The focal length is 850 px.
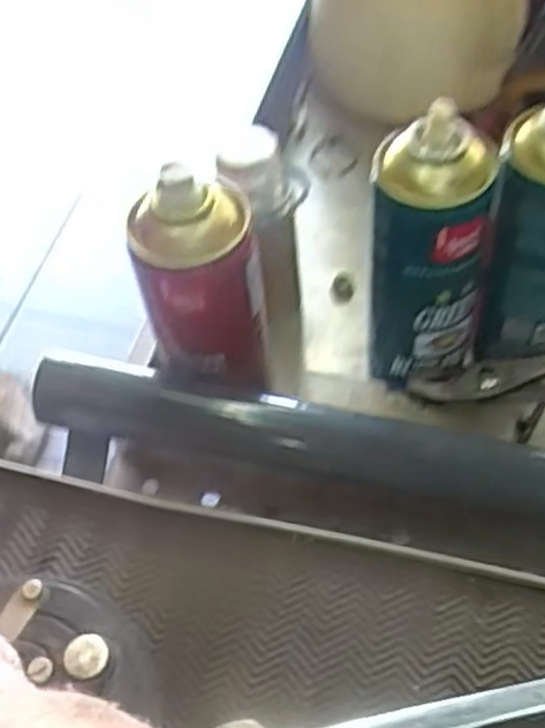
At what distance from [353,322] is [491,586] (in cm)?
26.9

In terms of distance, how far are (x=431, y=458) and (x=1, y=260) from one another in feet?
4.443

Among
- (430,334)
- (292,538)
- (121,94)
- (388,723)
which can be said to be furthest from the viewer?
(121,94)

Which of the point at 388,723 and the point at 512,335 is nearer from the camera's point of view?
the point at 388,723

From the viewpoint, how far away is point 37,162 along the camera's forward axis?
4.916ft

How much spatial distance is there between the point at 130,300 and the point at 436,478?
120.8 cm

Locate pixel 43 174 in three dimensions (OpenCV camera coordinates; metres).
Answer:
(-0.368, -0.293, 1.500)

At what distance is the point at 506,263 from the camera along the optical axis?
19.62 inches

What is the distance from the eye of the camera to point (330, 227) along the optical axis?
0.674 m

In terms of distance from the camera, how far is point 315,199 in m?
0.690

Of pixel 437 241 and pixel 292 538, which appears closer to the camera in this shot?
pixel 292 538

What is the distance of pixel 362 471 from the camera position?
452 millimetres

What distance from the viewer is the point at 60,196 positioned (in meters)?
1.511

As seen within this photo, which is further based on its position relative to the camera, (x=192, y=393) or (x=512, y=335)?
(x=512, y=335)

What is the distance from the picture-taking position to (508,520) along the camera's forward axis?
1.481ft

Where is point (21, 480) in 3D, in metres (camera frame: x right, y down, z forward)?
(-0.125, 0.059, 0.431)

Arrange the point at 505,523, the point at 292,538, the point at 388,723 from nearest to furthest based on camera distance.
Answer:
1. the point at 388,723
2. the point at 292,538
3. the point at 505,523

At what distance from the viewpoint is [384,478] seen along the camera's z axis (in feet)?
1.476

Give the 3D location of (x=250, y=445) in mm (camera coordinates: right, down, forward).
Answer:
(-12, 46, 471)

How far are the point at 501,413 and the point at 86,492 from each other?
25.3 cm

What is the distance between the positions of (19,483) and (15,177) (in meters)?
1.194

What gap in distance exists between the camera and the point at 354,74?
0.740 metres

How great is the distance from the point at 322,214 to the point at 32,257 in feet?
3.441
